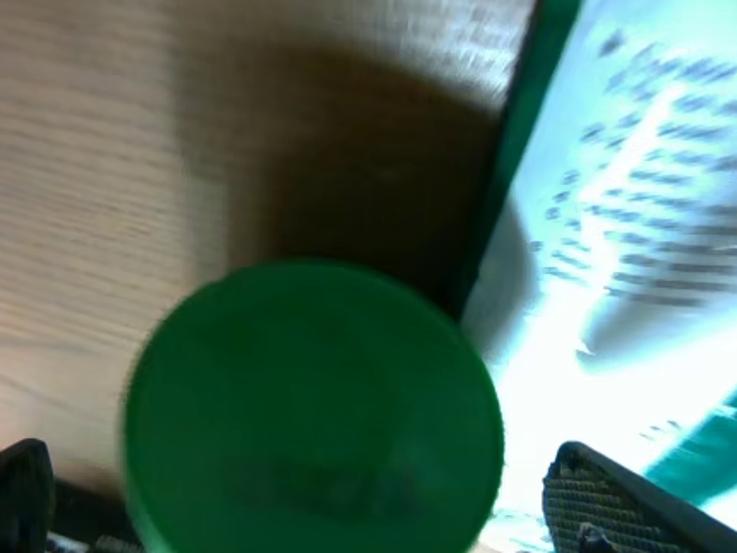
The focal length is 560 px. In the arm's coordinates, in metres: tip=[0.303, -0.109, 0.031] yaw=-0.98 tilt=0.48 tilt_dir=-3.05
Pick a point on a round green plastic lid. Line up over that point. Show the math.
Round green plastic lid: at (314, 425)
Where the gripper would land: (338, 279)
Gap right in the picture ≈ 0.003 m
Gap up in the picture ≈ 0.012 m (measured in the arm's xy plane; from this camera angle, the point appears below the landing spot)
Picture right, in the arm's axes = (cos(yaw), sin(yaw)) = (cos(-0.98), sin(-0.98)) = (0.557, -0.830)
Picture up, in the arm's axes = (-sin(yaw), cos(yaw)) = (0.830, 0.557)
Move = gap right · picture right + gap up · picture up = 0.003 · (0.557, -0.830) + 0.012 · (0.830, 0.557) = (0.012, 0.004) m
New position = tip + move = (0.303, -0.109) + (0.012, 0.004) = (0.315, -0.105) m
Length of the move = √(0.012² + 0.004²) = 0.013 m
Lined up before the move (within 0.02 m)? 0.013 < 0.02, so yes
